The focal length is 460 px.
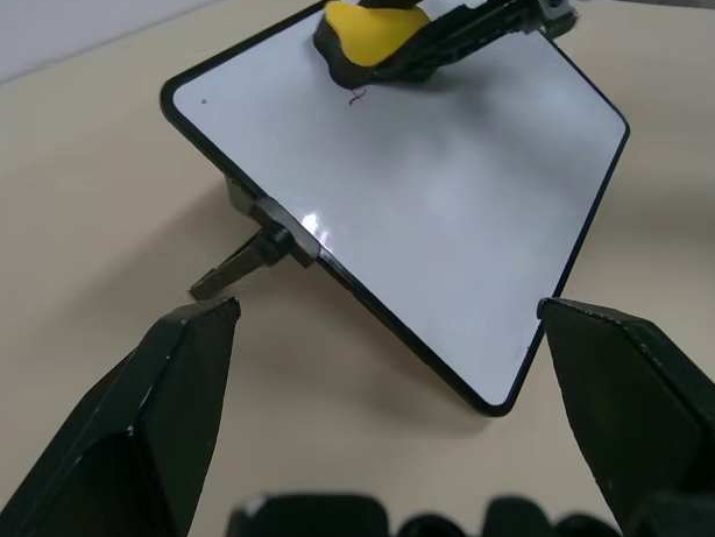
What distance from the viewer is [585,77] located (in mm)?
339

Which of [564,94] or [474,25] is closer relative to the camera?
[474,25]

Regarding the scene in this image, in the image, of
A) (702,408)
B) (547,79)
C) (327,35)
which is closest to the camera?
(702,408)

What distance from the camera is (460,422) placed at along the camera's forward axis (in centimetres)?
20.9

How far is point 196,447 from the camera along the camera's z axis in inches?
2.90

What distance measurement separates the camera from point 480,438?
20.3cm

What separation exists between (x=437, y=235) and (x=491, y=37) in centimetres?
10.0

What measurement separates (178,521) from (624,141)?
38.1 centimetres

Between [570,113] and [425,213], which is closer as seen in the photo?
[425,213]

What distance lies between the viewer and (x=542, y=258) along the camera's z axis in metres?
0.255

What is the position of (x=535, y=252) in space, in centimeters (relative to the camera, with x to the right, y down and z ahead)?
(9.8, -0.9, 25.3)

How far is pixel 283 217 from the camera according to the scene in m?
0.179

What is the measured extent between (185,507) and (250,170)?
0.141 metres

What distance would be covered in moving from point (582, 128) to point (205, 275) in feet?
0.870

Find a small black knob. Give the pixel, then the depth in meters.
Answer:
[254, 256], 0.185 meters

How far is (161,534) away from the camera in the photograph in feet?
0.214

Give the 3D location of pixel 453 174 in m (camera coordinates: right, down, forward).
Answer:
(0.051, -0.050, 0.245)

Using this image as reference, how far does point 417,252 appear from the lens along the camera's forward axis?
0.709 feet
